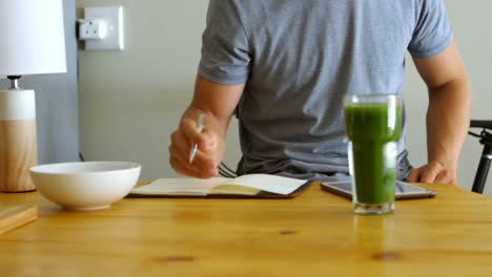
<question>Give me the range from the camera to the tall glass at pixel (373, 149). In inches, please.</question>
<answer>58.8 inches</answer>
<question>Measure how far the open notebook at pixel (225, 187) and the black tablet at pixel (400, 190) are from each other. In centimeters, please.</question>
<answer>28.4 centimeters</answer>
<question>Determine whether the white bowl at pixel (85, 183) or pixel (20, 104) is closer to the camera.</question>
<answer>The white bowl at pixel (85, 183)</answer>
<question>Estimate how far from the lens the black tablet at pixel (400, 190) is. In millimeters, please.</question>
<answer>1647 millimeters</answer>
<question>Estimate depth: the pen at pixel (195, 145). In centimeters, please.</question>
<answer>174.3 centimeters</answer>
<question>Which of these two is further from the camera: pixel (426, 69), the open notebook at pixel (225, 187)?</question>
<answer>Pixel (426, 69)</answer>
